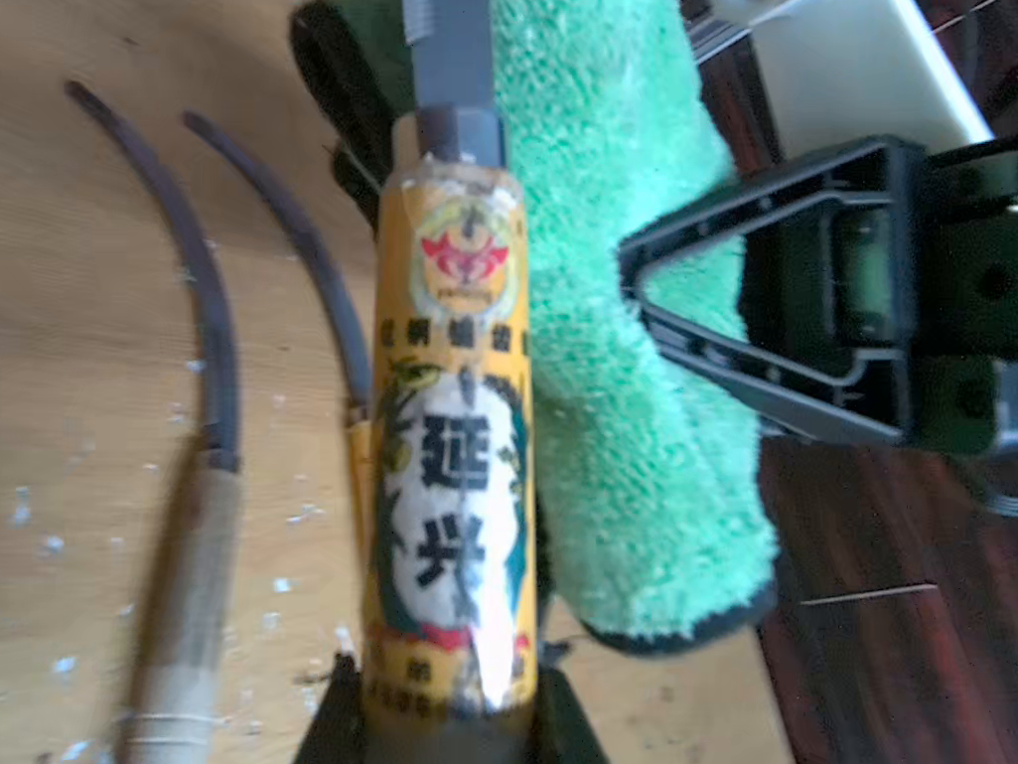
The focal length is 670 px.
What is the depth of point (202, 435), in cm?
27.0
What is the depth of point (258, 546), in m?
0.273
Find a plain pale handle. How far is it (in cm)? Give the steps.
Location: (165, 751)
Opposite edges: (140, 686), (214, 699)
Apparent size = √((214 - 140)² + (699 - 686)²) = 75 px
True size ≈ 2.4 cm
Depth = focal length · true size / apparent size = 670 · 2.4 / 75 = 21.4 cm
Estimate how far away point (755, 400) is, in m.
0.149
